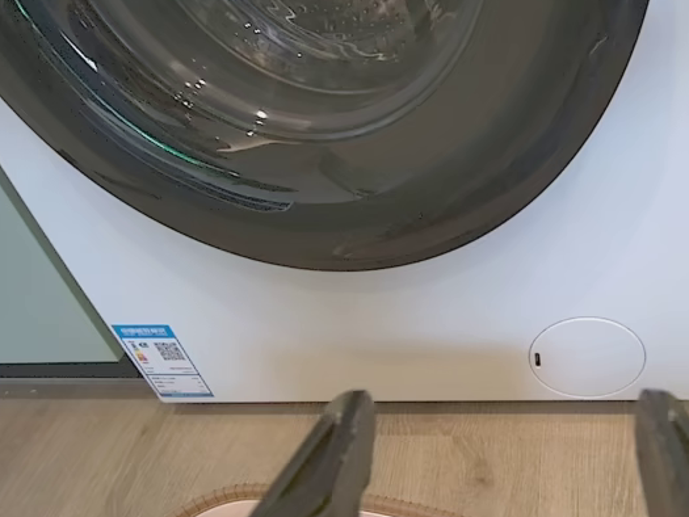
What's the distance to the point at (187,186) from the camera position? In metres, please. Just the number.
0.567
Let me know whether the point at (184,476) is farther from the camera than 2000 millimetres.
No
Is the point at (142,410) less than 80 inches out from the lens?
Yes
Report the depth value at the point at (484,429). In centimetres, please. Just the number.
67.8
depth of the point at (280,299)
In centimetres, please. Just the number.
65.6
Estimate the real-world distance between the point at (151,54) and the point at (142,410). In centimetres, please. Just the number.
47.5
